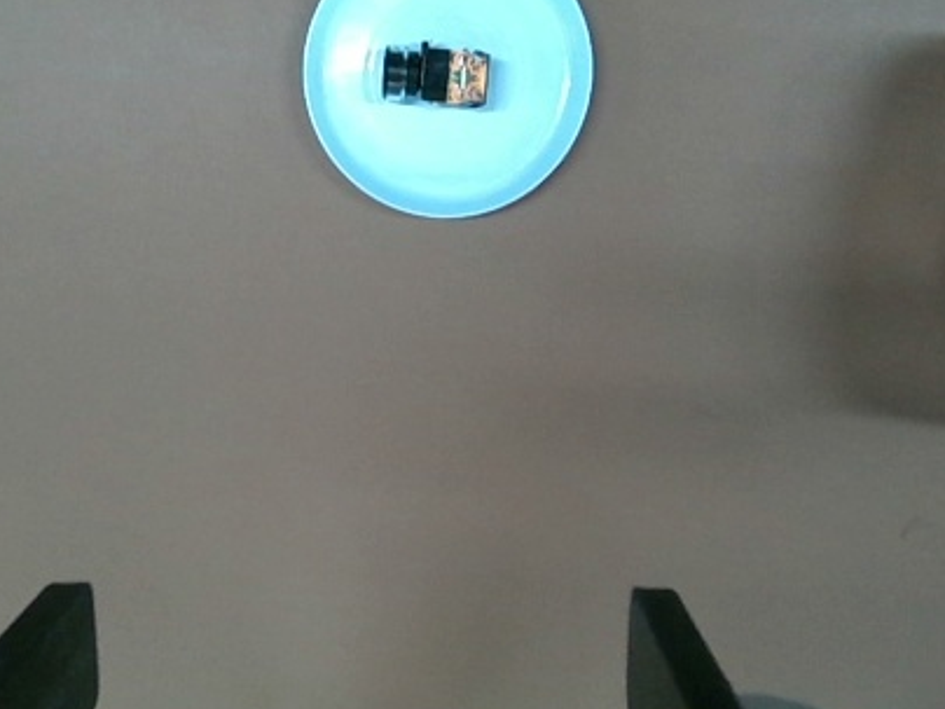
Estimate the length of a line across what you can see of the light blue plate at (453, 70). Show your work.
True span ≈ 18.5 cm
Opposite edges: (305, 70), (592, 70)
Span in pixels = 592 - 305 = 287 px
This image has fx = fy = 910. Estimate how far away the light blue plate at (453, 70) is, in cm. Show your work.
Distance = focal length · true span / span in pixels = 910 · 18.5 / 287 = 58.7 cm
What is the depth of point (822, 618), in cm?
65.2
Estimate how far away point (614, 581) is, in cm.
65.5
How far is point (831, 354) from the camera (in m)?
0.62
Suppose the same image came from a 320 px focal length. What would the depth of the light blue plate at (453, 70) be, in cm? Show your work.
Distance = focal length · true span / span in pixels = 320 · 18.5 / 287 = 20.6 cm
